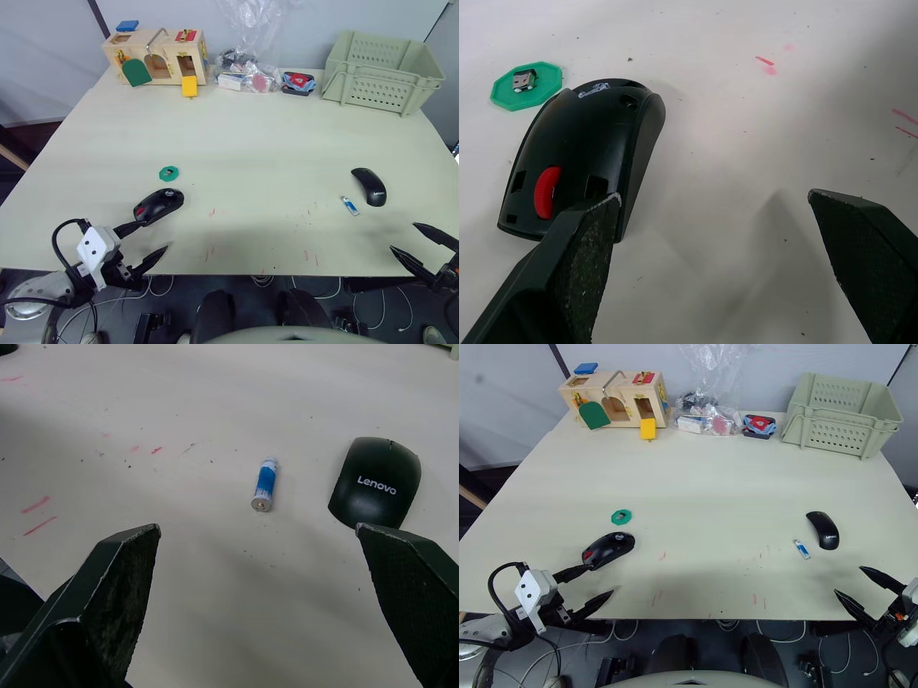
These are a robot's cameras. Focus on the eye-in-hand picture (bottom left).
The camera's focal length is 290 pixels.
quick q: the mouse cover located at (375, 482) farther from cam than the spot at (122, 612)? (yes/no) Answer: Yes.
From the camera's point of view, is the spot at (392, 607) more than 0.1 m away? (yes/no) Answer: No.
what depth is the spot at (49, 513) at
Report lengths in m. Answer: It's 0.196 m away.
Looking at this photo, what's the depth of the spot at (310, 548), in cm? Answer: Looks like 17.9 cm.
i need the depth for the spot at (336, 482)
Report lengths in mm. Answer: Maybe 205 mm.
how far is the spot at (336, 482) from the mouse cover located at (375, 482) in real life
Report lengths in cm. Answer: My estimate is 2.6 cm.
